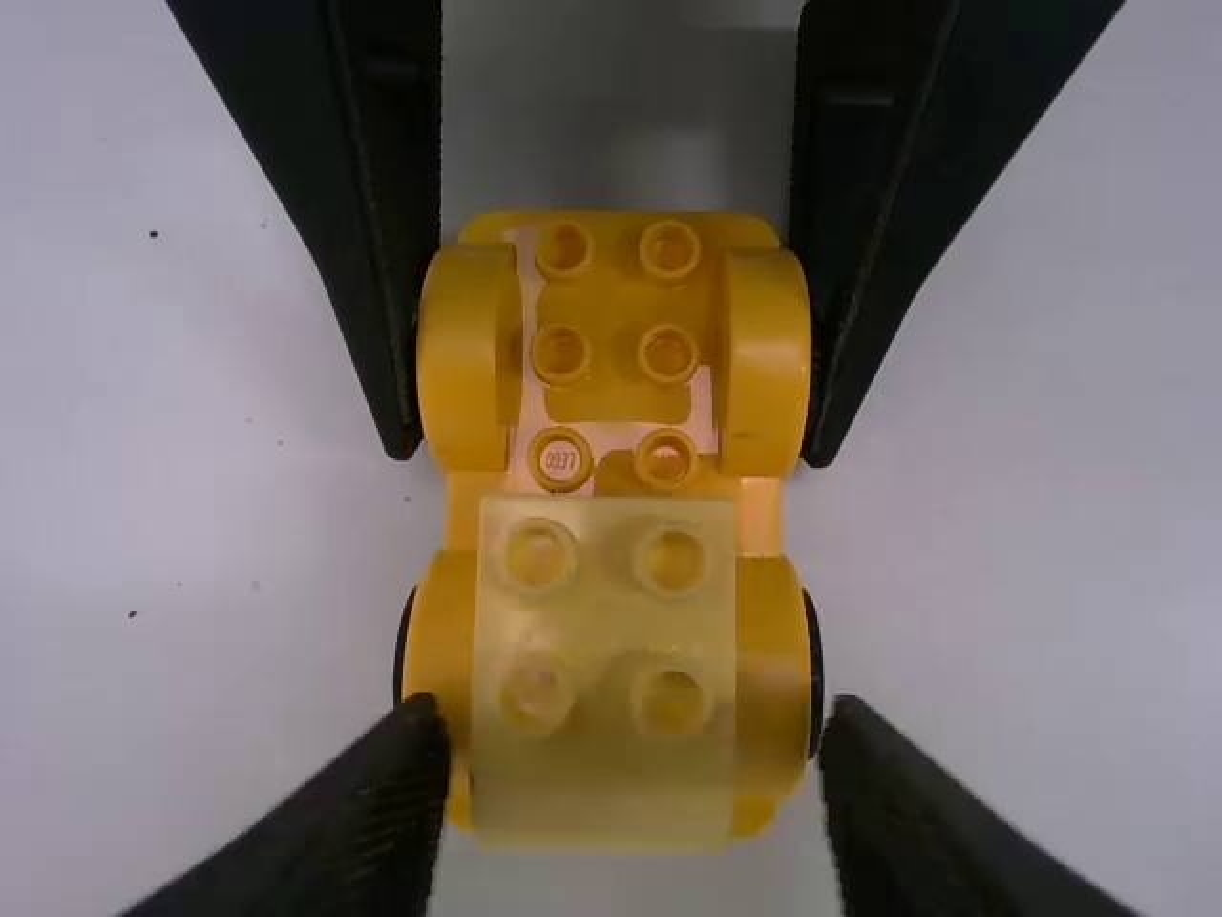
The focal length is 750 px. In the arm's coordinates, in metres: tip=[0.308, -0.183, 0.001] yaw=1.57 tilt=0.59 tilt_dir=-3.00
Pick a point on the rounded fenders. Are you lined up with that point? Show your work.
Rounded fenders: pixel (468, 363)
Spot straight below the gripper: (631, 736)
Gap right in the picture ≈ -0.022 m
Gap up in the picture ≈ 0.049 m
Picture right, in the arm's axes = (cos(yaw), sin(yaw)) = (cos(1.57), sin(1.57)) = (0.001, 1.000)
Picture up, in the arm's axes = (-sin(yaw), cos(yaw)) = (-1.000, 0.001)
Move = gap right × picture right + gap up × picture up = -0.022 × (0.001, 1.000) + 0.049 × (-1.000, 0.001) = (-0.049, -0.022) m
Target = tip + move = (0.308, -0.183) + (-0.049, -0.022) = (0.259, -0.205) m
Length of the move = √((-0.049)² + (-0.022)²) = 0.054 m
Lined up (within 0.02 m)? 0.054 ≥ 0.02, so no
